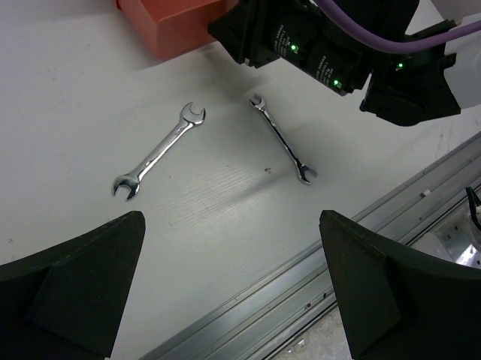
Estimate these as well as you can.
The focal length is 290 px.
- Along the gripper's pointing direction, how far is the fingertip plane from the silver wrench near (189, 120)?
A) 22.6 cm B) 4.0 cm C) 12.7 cm D) 7.1 cm
- A)
- What's the horizontal offset of the silver wrench near (189, 120) from the tool tip in this view?
A) left: 6.3 cm B) right: 6.3 cm
- A)
